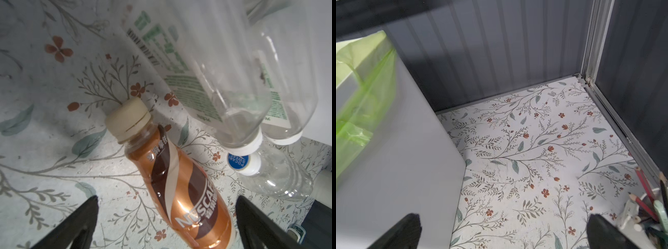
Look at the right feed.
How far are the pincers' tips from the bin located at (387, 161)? The gap is 18.0 cm.
